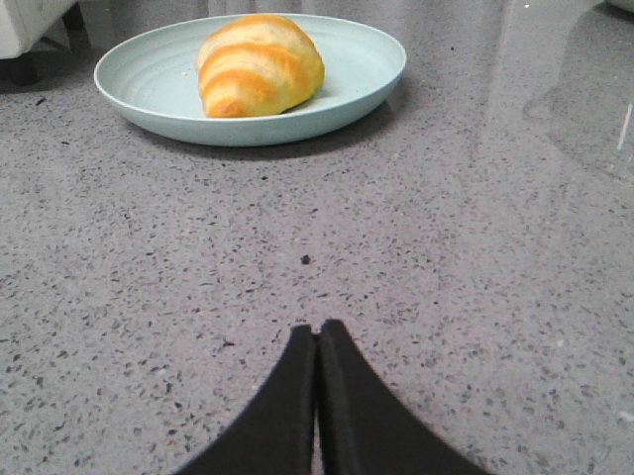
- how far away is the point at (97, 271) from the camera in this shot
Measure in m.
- 0.20 m
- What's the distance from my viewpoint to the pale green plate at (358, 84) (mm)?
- 344 mm
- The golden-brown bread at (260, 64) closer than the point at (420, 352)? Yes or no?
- no
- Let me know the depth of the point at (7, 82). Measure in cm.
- 37 cm
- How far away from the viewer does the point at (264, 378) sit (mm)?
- 157 mm
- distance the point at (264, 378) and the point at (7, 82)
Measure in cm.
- 34 cm
